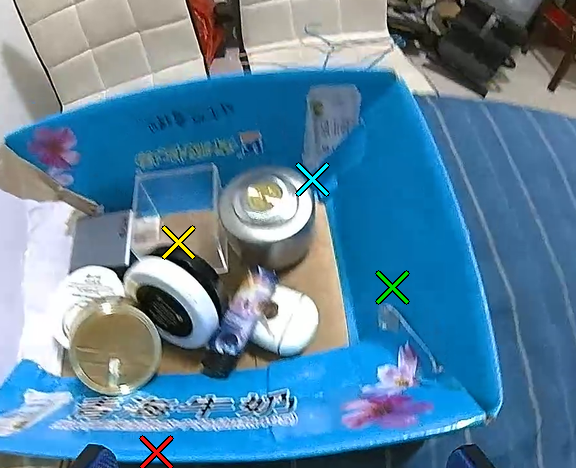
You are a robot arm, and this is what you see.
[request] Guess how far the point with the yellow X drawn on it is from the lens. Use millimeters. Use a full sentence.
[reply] From where the picture was taken, the point with the yellow X drawn on it is about 330 mm away.
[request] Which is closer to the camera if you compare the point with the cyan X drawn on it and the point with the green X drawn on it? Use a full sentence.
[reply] Of the two, the point with the cyan X drawn on it and the point with the green X drawn on it, the one nearest the camera is the point with the green X drawn on it.
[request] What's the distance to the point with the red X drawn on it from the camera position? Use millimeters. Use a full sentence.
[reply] From the viewpoint of this photo, the point with the red X drawn on it is 160 mm away.
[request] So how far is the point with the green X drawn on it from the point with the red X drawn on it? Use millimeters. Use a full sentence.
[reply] The estimated distance from the point with the red X drawn on it to the point with the green X drawn on it is 174 mm.
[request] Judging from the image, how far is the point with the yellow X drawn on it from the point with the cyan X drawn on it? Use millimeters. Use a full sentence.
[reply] Measured point to point, the point with the yellow X drawn on it and the point with the cyan X drawn on it are 123 mm apart.
